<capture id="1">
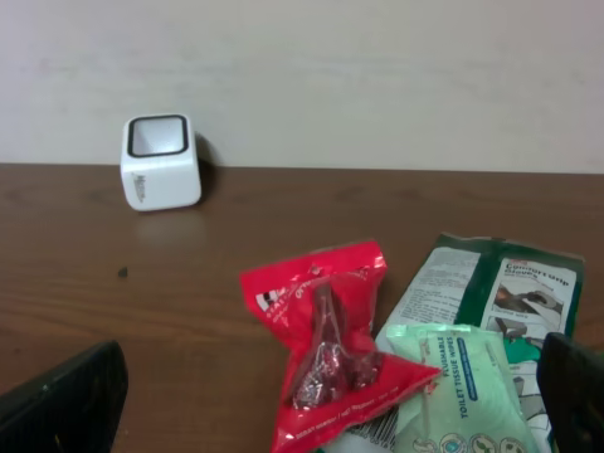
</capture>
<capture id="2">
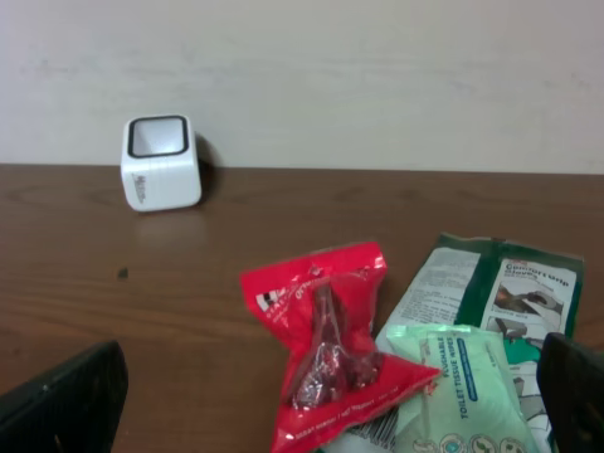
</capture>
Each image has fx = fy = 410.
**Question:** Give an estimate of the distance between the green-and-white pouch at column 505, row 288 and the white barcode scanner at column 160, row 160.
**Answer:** 0.390 metres

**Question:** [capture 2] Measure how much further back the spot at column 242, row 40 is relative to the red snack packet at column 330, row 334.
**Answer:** 0.281 metres

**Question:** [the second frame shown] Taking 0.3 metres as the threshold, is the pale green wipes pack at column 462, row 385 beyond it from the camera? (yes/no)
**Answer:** no

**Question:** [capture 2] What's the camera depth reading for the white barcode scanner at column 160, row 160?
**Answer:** 0.486 metres

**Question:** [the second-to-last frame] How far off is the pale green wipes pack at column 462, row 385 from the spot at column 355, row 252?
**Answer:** 0.128 metres

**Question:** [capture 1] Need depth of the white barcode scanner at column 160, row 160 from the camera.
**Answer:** 0.484 metres

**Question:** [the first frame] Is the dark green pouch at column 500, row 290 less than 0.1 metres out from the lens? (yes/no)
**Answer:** no

